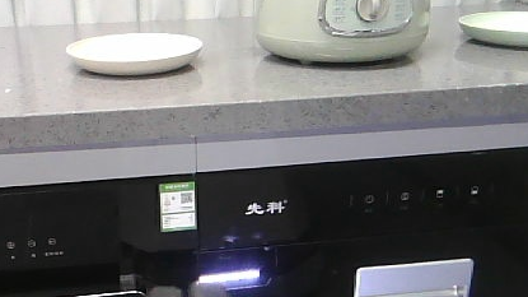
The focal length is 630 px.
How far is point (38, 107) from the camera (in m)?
0.72
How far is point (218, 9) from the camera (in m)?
1.35
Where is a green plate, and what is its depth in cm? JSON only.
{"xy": [508, 35], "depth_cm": 91.6}
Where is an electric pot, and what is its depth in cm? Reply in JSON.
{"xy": [349, 10], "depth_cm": 80.4}
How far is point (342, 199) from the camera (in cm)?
79.9
